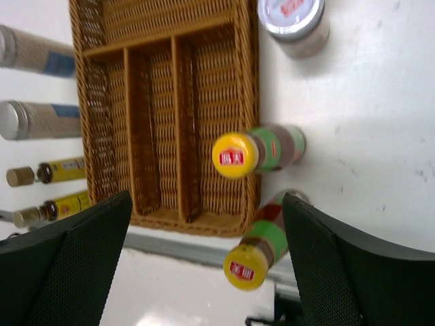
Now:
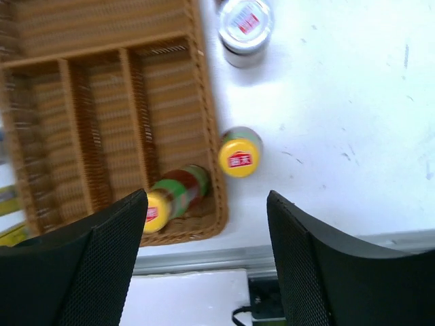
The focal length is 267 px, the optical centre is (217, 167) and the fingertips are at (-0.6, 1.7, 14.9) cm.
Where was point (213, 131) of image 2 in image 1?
[246, 126]
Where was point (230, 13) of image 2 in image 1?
out of view
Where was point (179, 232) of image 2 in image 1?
[205, 225]
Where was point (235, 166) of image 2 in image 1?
[227, 165]
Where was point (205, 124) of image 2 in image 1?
[241, 118]
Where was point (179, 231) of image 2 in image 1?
[206, 224]
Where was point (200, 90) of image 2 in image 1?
[239, 81]
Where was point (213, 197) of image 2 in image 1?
[241, 197]
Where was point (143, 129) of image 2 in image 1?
[187, 118]
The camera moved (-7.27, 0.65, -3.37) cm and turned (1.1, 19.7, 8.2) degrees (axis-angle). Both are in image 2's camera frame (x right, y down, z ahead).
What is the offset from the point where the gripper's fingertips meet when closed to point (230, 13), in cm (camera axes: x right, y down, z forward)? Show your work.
Same point in image 1: out of view, so can't triangulate
Estimated depth ≈ 28.9 cm
Right of the camera ≈ 1.3 cm
Down from the camera ≈ -16.8 cm
From the fingertips = (right, down, depth) - fingertips = (1.3, -16.8, 28.9) - (-0.6, 1.7, 14.9) = (1.9, -18.5, 14.0) cm
Between the fingers? no
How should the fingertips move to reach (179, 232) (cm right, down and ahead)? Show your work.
Same point in image 1: (205, 225)
Lens distortion: small
Without the rotation = (205, 225) rotated by (-1.1, -19.7, -8.2) degrees = (118, 243)
Shift in x = 118 - 179 = -61 px
Pixels from centre = 118 - 217 = -99 px
Depth = (focal length × move right - pixels from centre × move ahead) / shift = (267 × (-7.27) - (-99) × (-3.37)) / (-61) = (-1941.09 - 333.63) / (-61) = -2274.72 / (-61) = 37.3 cm
Right of the camera = (x - centre x) × depth / focal length = (179 - 217) × 37.3 / 267 = -5.3 cm
Down from the camera = (y - centre y) × depth / focal length = (232 - 167) × 37.3 / 267 = 9.1 cm
From the fingertips = (right, down, depth) - fingertips = (-5.3, 9.1, 37.3) - (-0.6, 1.7, 14.9) = (-4.7, 7.4, 22.4) cm
Between the fingers? no
